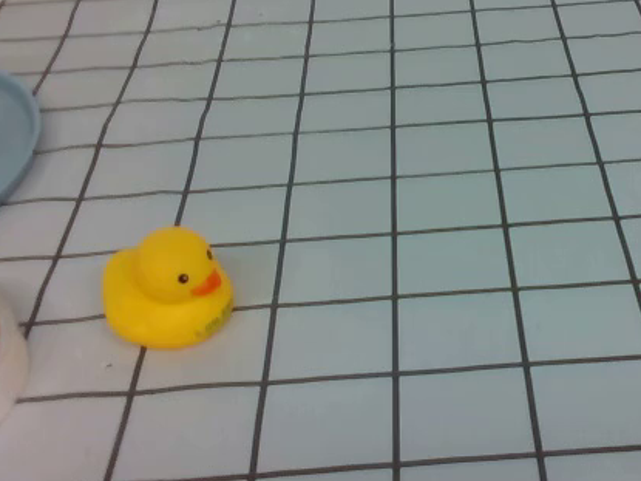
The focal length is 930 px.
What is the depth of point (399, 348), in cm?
33.1
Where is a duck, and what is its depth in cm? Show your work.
Location: (169, 289)
Endpoints: (110, 324), (218, 263)
Size in the image = sqrt((218 - 110)**2 + (324 - 263)**2) = 124 px
Physical size ~ 4.2 cm
Distance = focal length * physical size / size in the image = 930 * 4.2 / 124 = 31.5 cm
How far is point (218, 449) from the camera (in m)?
0.30
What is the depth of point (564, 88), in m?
0.45
